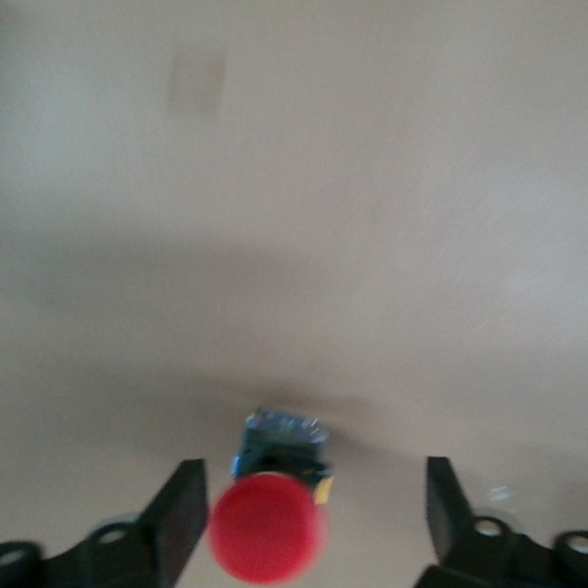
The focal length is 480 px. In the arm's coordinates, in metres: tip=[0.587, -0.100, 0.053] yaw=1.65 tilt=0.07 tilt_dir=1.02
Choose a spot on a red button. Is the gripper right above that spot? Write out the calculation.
Red button: at (266, 528)
Spot straight below the gripper: (317, 462)
Offset right in the picture ≈ -0.016 m
Offset up in the picture ≈ -0.009 m
Picture right, in the arm's axes = (cos(yaw), sin(yaw)) = (cos(1.65), sin(1.65)) = (-0.079, 0.997)
Picture up, in the arm's axes = (-sin(yaw), cos(yaw)) = (-0.997, -0.079)
Move = offset right · picture right + offset up · picture up = -0.016 · (-0.079, 0.997) + (-0.009) · (-0.997, -0.079) = (0.010, -0.015) m
New position = tip + move = (0.587, -0.100) + (0.010, -0.015) = (0.597, -0.115) m
Length of the move = √(0.010² + (-0.015)²) = 0.018 m
Lined up (within 0.02 m)? 0.018 < 0.02, so yes
